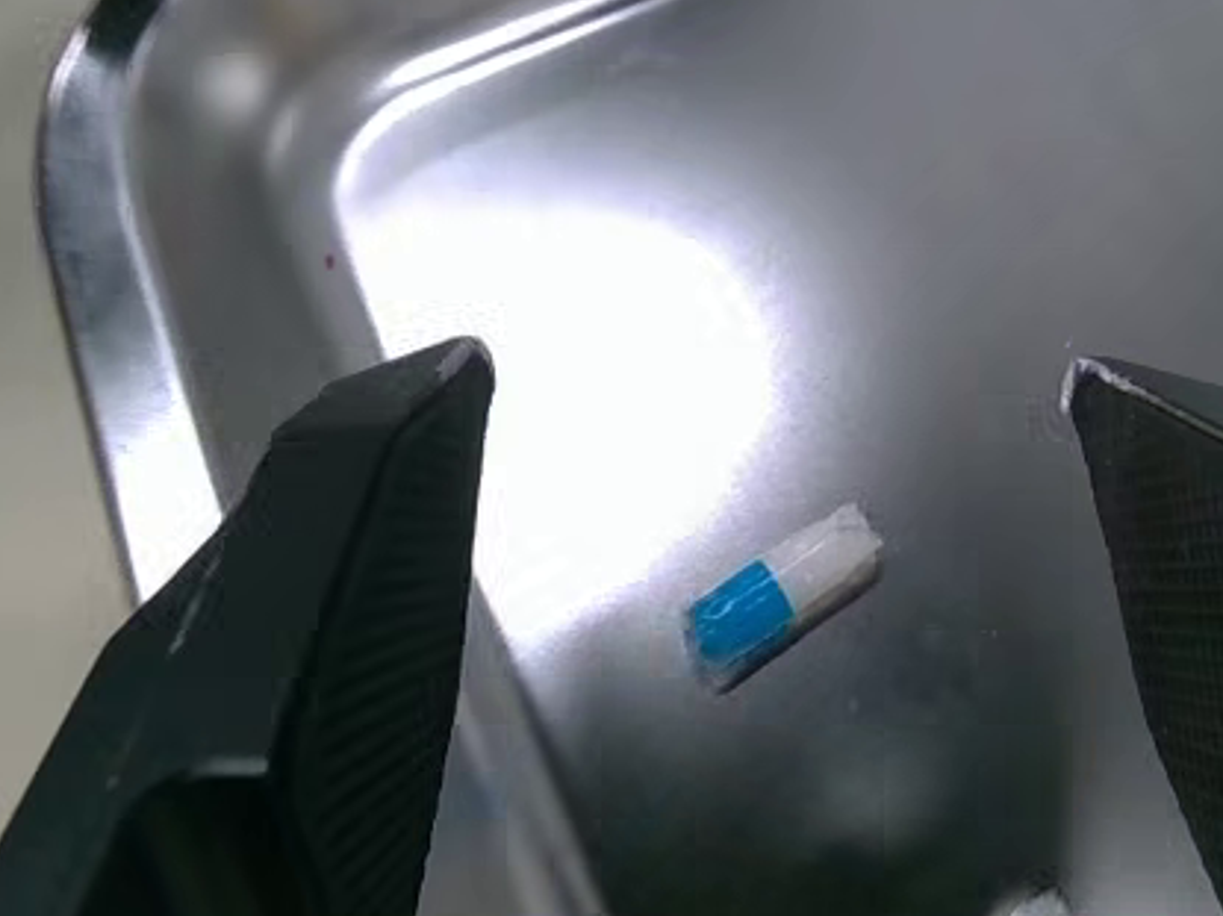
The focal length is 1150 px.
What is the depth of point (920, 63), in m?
0.170
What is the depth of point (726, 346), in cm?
14.9
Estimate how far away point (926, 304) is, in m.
0.151
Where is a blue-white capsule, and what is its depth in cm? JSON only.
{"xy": [779, 596], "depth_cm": 13.2}
